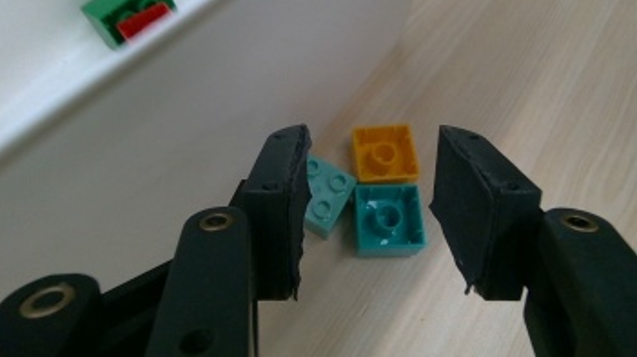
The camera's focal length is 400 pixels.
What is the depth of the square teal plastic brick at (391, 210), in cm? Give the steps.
Physical span ≈ 3.4 cm
Opposite edges: (391, 185), (391, 254)
Span in the image = 254 − 185 = 69 px
Distance from the camera = focal length × physical span ÷ span in the image = 400 × 3.4 ÷ 69 = 19.7 cm
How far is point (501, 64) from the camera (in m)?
0.27
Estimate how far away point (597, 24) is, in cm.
29.6
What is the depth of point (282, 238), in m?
0.08
